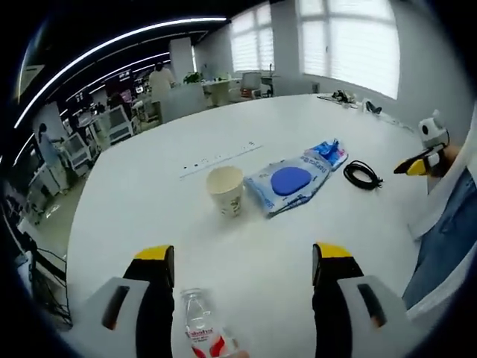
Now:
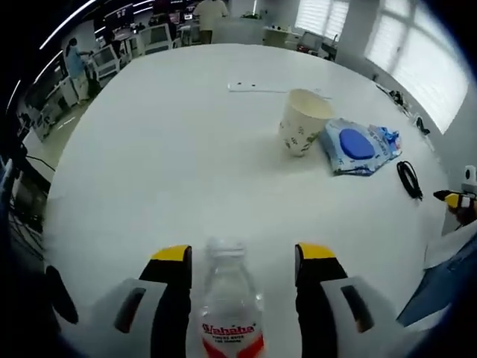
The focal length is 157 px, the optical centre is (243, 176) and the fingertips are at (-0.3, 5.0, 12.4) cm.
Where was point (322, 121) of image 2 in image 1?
[237, 188]
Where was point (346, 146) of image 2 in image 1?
[276, 188]
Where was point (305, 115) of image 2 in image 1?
[220, 193]
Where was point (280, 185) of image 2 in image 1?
[225, 242]
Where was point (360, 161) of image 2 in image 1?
[294, 194]
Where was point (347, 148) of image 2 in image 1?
[277, 189]
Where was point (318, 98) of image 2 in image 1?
[232, 168]
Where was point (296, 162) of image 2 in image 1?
[235, 220]
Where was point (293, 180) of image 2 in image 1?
[234, 235]
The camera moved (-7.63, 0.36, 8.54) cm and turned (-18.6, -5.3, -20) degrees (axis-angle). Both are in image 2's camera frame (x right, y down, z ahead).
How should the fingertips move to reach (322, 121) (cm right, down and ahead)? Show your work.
In image 1: (237, 188)
Lens distortion: too large to triangulate
Estimated depth: about 15.5 cm
Right of the camera: about 9.0 cm
Down from the camera: about -6.3 cm
From the fingertips = (right, down, depth) - fingertips = (9.0, -6.3, 15.5) - (-0.3, 5.0, 12.4) = (9.3, -11.3, 3.1) cm
Between the fingers? no
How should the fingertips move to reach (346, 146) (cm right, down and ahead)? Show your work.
In image 1: (276, 188)
Lens distortion: too large to triangulate
Estimated depth: about 23.2 cm
Right of the camera: about 18.2 cm
Down from the camera: about -5.4 cm
From the fingertips = (right, down, depth) - fingertips = (18.2, -5.4, 23.2) - (-0.3, 5.0, 12.4) = (18.5, -10.4, 10.8) cm
Between the fingers? no
